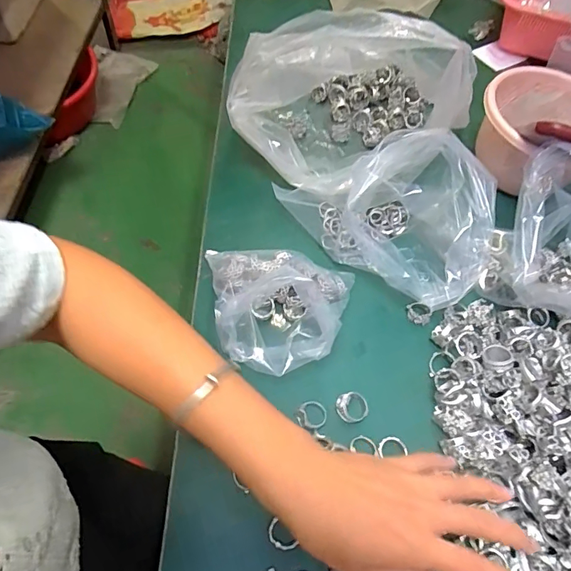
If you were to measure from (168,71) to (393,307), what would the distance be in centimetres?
135.7

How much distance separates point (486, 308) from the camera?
41.8 cm

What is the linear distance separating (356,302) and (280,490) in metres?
0.206

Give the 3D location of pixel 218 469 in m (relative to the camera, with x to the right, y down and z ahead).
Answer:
(-0.051, 0.140, 0.336)

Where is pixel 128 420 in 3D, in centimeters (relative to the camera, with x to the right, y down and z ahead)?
(-42.7, 36.8, 119.8)

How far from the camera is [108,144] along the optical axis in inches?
54.52

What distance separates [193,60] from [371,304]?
4.515ft

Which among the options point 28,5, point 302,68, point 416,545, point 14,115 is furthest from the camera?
point 28,5

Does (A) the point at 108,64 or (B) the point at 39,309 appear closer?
(B) the point at 39,309

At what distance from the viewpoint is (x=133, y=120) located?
1396 millimetres

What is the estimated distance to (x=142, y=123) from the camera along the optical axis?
140.6 centimetres

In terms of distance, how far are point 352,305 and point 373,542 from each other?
0.214 m

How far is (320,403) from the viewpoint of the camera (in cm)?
37.3

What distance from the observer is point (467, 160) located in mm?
389

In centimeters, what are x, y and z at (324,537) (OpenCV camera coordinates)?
(2.3, 14.5, 25.4)

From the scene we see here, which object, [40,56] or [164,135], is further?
[164,135]

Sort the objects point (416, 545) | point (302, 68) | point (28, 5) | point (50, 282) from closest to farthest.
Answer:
point (416, 545), point (50, 282), point (302, 68), point (28, 5)

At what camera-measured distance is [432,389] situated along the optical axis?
389mm

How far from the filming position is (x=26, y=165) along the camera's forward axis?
3.476ft

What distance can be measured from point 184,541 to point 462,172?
0.372m

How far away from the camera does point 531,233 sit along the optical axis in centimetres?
36.4

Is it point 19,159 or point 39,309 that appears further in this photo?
point 19,159

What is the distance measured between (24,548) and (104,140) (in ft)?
4.479
